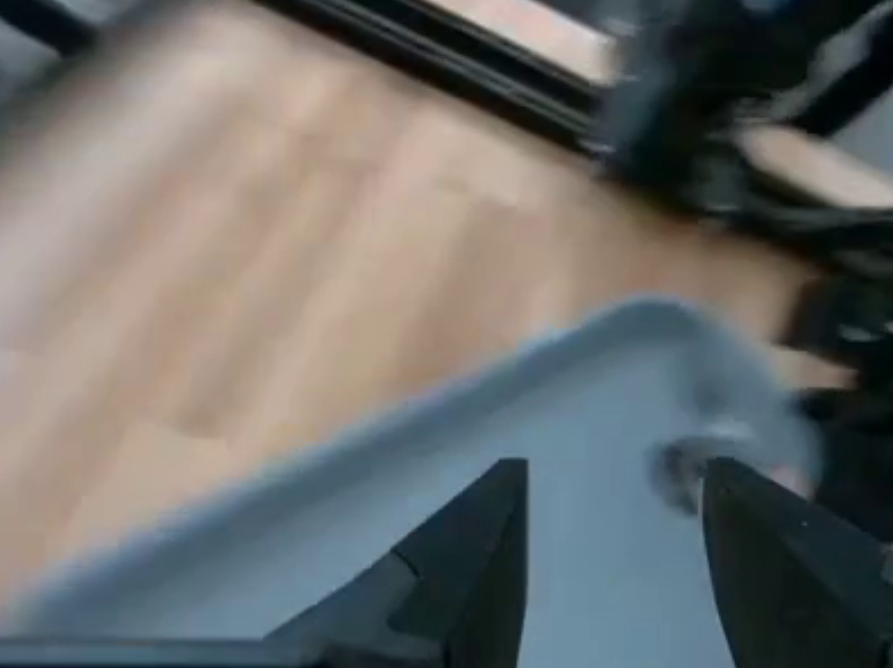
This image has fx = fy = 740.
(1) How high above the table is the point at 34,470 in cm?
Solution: 0
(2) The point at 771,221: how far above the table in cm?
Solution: 2
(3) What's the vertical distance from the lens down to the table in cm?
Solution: 35
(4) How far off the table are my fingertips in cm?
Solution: 26
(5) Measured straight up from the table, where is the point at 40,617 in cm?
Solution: 2
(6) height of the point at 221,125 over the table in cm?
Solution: 0
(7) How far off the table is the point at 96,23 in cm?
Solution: 2
